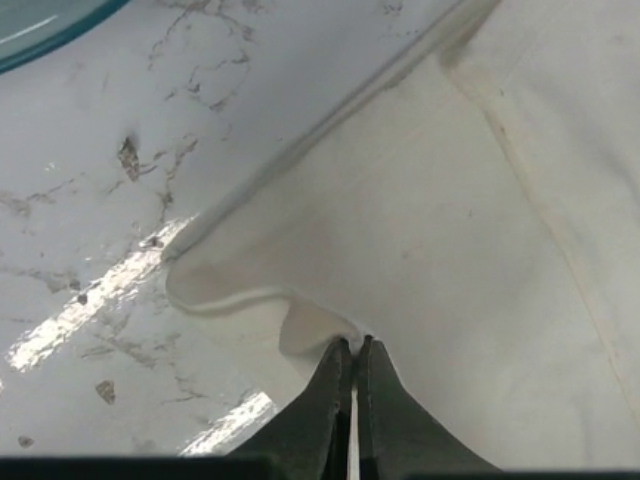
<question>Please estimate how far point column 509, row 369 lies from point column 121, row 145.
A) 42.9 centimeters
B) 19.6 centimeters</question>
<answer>B) 19.6 centimeters</answer>
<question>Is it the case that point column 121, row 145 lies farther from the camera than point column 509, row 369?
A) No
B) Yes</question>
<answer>A) No</answer>
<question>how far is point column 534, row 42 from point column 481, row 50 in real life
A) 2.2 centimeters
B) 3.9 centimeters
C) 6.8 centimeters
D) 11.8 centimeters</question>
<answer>A) 2.2 centimeters</answer>
